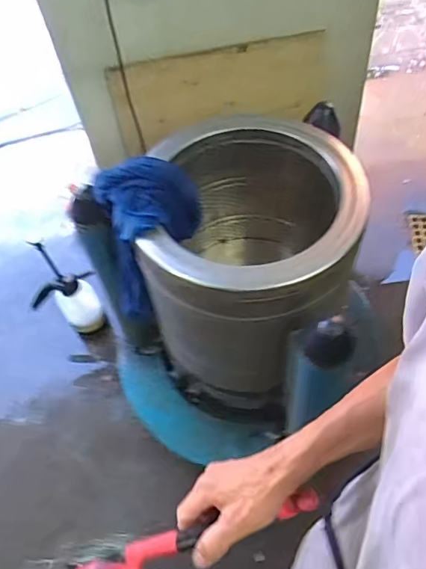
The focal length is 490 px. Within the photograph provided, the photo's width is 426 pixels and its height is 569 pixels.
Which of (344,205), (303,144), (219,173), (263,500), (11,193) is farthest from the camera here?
(11,193)

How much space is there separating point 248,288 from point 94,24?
750mm

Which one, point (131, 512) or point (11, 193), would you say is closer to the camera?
point (131, 512)

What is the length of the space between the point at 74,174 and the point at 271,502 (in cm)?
192.2

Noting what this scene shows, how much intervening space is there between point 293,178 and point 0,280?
45.91 inches

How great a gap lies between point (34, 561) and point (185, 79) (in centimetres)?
132.9

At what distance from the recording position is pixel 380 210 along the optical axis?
6.936ft

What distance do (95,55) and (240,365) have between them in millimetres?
833

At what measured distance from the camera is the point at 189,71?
125.8 cm

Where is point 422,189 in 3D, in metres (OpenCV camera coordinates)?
(0.928, -0.421, 2.103)

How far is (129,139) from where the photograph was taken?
1406 mm

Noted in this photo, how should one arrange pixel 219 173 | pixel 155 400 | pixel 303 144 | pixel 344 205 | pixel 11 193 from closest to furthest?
pixel 344 205 → pixel 303 144 → pixel 219 173 → pixel 155 400 → pixel 11 193

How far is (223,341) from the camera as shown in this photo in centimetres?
110.3

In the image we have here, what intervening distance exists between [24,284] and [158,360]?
0.655 metres

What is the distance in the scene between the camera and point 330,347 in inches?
33.45

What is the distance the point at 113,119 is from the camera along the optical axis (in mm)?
1349

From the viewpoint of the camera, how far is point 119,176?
3.164 ft

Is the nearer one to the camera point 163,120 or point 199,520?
point 199,520

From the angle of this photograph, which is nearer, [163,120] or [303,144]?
[303,144]

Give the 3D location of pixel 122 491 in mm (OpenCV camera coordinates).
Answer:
(-252, 582, 1391)

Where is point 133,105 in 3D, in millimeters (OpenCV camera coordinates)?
(-215, -485, 1323)

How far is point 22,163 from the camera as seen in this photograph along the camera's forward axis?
2224mm

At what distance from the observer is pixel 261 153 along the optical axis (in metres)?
1.156
